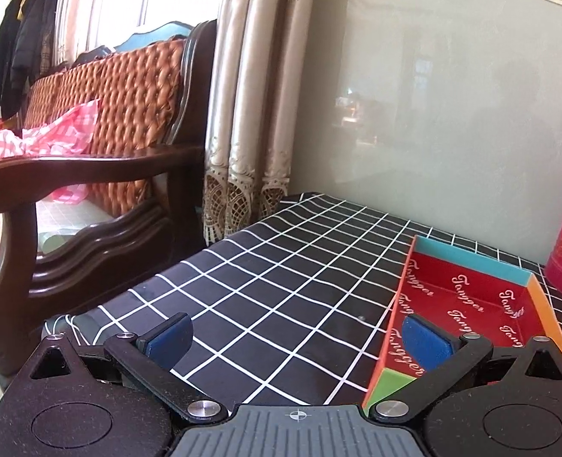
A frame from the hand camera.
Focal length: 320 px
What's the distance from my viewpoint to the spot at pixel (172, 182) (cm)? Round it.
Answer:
about 69 centimeters
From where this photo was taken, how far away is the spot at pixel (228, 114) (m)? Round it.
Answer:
about 0.60 meters
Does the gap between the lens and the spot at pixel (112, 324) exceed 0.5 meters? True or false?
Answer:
false
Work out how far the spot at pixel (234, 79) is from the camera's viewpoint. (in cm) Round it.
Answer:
about 58 centimeters
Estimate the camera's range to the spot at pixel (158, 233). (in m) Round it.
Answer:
about 0.70 meters
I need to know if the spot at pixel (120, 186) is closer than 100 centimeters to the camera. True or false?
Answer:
true
